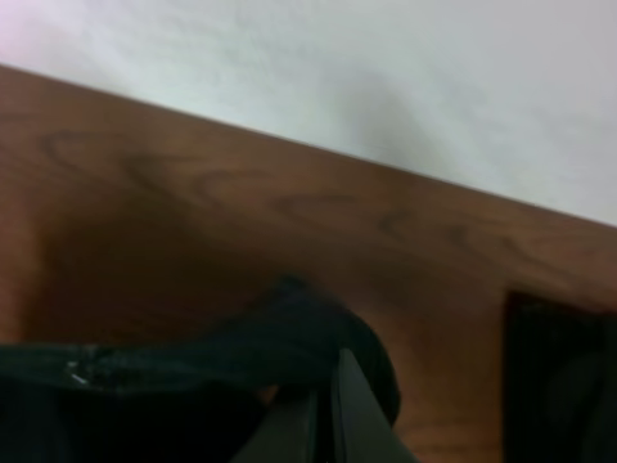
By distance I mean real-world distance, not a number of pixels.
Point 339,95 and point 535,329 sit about 34.0 cm from each other.
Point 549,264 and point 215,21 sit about 49.9 cm from each other.
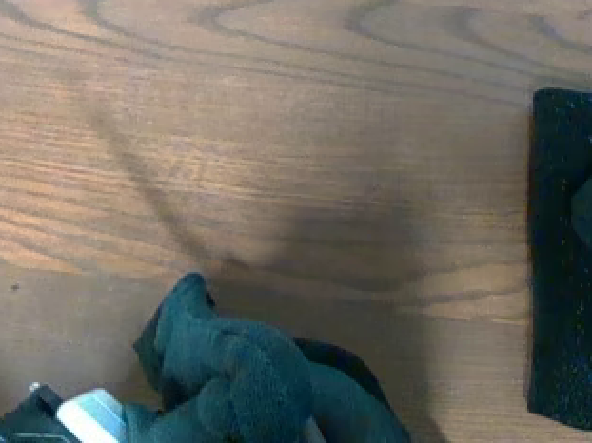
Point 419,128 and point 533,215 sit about 11.9 cm from each other.
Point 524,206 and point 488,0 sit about 19.9 cm from each other.
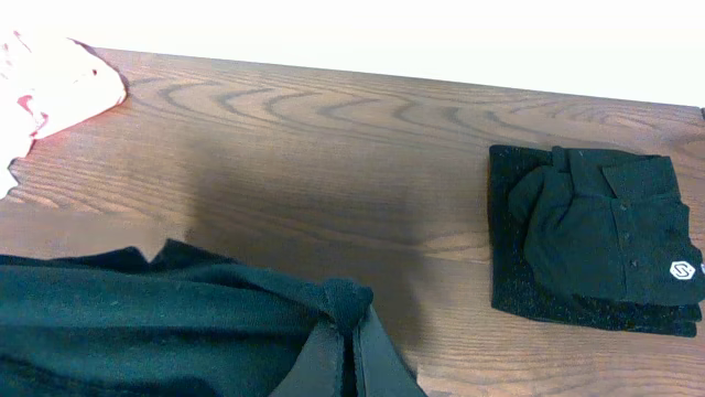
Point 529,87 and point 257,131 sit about 51.5 cm from each other.
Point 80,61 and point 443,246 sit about 75.4 cm from each other.
